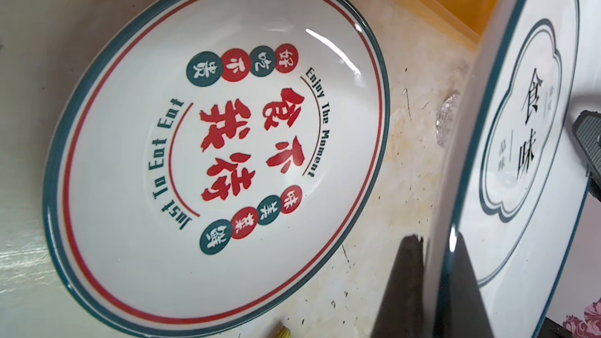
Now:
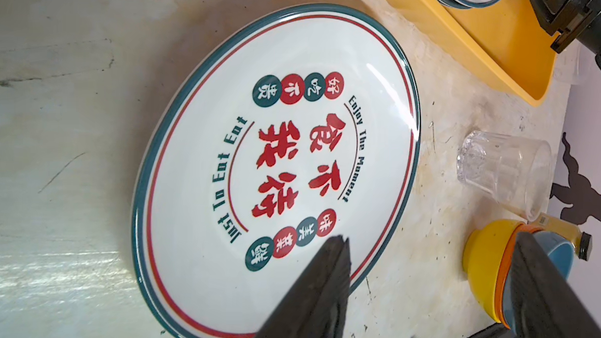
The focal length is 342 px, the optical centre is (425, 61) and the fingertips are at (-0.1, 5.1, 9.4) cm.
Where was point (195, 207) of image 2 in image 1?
[130, 197]
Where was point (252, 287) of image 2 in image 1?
[210, 271]
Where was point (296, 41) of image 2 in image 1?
[233, 12]
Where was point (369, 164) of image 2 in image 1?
[335, 137]
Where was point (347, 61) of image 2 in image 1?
[299, 32]
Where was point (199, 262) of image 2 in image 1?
[142, 252]
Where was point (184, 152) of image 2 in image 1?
[107, 141]
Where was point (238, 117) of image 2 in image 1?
[171, 99]
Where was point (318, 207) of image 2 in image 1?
[280, 184]
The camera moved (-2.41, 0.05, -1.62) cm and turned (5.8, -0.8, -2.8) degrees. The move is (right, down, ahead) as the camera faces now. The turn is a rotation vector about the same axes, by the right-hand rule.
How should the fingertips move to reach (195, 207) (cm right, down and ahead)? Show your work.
In image 1: (130, 197)
Lens distortion: small
Corrected for the turn = (130, 197) rotated by (-5.8, 0.8, 2.8) degrees = (118, 222)
Disparity in x = 118 - 195 = -77 px
Pixels from centre = 118 - 425 = -307 px
Depth = (focal length * move right - pixels from centre * move ahead) / disparity = (342 * (-2.41) - (-307) * (-1.62)) / (-77) = (-824.22 - 497.34) / (-77) = -1321.56 / (-77) = 17.2 cm
Right of the camera ~ -11.7 cm
Down from the camera ~ 6.8 cm
Offset = (right, down, depth) - fingertips = (-11.7, 6.8, 17.2) - (-0.1, 5.1, 9.4) = (-11.6, 1.7, 7.8) cm
Between the fingers? no
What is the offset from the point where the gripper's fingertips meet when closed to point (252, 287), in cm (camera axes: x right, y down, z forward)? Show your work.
In image 1: (210, 271)
Lens distortion: small
Corrected for the turn = (210, 271) rotated by (-5.8, 0.8, 2.8) degrees = (191, 308)
Disparity in x = 191 - 252 = -61 px
Pixels from centre = 191 - 425 = -234 px
Depth = (focal length * move right - pixels from centre * move ahead) / disparity = (342 * (-2.41) - (-234) * (-1.62)) / (-61) = (-824.22 - 379.08) / (-61) = -1203.3 / (-61) = 19.7 cm
Right of the camera ~ -10.0 cm
Down from the camera ~ 12.2 cm
Offset = (right, down, depth) - fingertips = (-10.0, 12.2, 19.7) - (-0.1, 5.1, 9.4) = (-9.9, 7.1, 10.3) cm
Between the fingers? no
